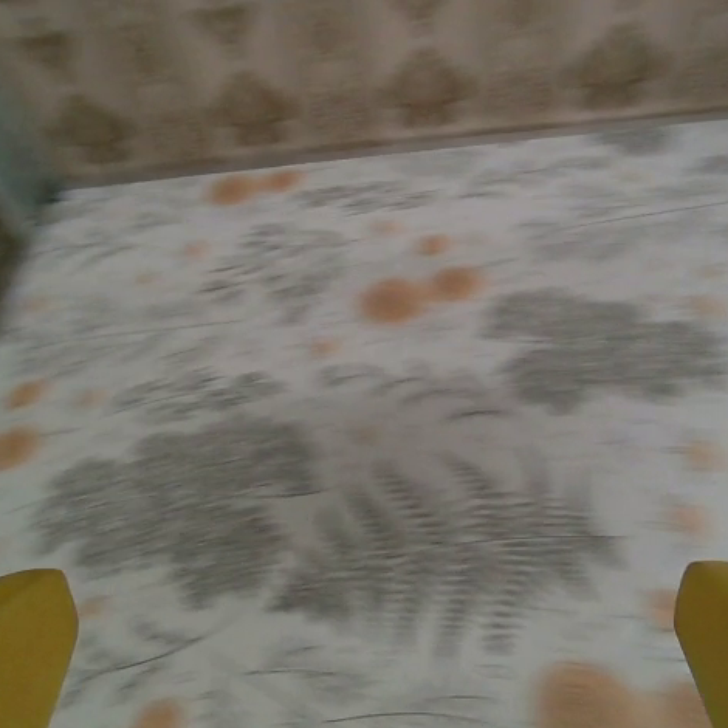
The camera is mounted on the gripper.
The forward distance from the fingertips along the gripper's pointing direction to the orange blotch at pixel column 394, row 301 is 289mm.
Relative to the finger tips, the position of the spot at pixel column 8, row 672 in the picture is lower.
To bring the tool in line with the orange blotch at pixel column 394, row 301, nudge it right.
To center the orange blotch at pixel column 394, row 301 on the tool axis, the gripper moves 16mm to the right and 53mm down.
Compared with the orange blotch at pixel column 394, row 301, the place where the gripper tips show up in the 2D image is lower.
